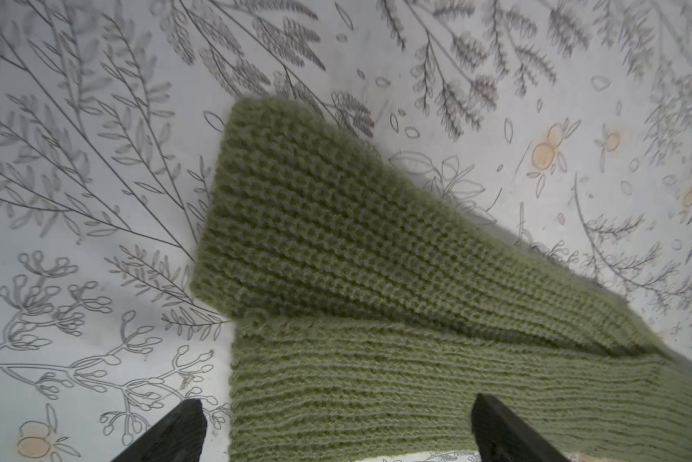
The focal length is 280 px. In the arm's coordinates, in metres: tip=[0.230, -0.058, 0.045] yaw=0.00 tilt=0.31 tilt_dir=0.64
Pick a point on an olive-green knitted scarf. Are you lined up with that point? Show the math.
Olive-green knitted scarf: at (368, 293)
Going straight down, the gripper lands at: (313, 341)
Error right in the image: about 0.024 m
Error up in the image: about 0.024 m
Image right, in the arm's axes = (cos(yaw), sin(yaw)) = (cos(0.00), sin(0.00)) = (1.000, 0.000)
Image up, in the arm's axes = (-sin(yaw), cos(yaw)) = (0.000, 1.000)
Move = error right * image right + error up * image up = 0.024 * (1.000, 0.000) + 0.024 * (0.000, 1.000) = (0.024, 0.024) m
New position = tip + move = (0.230, -0.058) + (0.024, 0.024) = (0.254, -0.034) m
Length of the move = sqrt(0.024^2 + 0.024^2) = 0.034 m
Lined up (within 0.02 m)? 0.034 >= 0.02, so no
